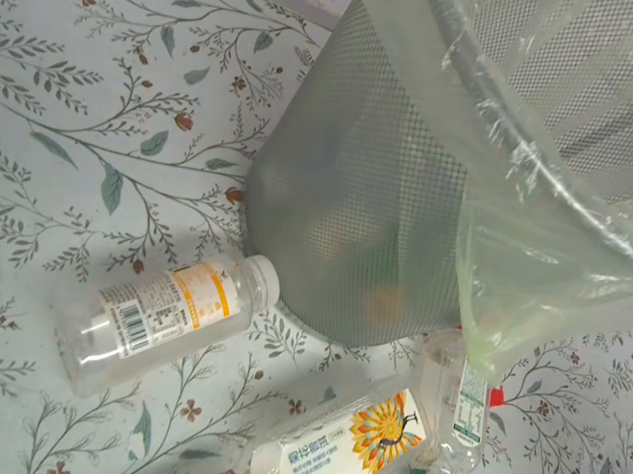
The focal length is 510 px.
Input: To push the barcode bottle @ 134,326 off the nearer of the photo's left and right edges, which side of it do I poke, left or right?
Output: Right
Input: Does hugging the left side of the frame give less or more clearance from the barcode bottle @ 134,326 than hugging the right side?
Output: Less
